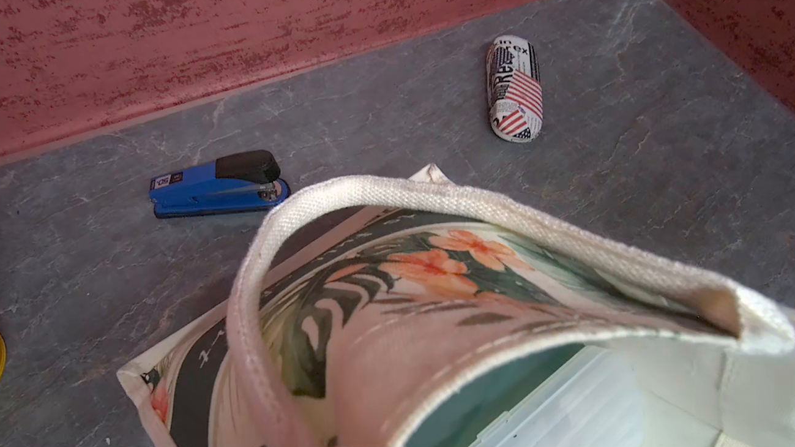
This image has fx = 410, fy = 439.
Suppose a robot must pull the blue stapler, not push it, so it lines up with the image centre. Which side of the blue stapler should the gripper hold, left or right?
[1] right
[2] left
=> [1] right
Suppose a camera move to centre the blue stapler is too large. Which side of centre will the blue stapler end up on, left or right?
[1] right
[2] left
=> [1] right
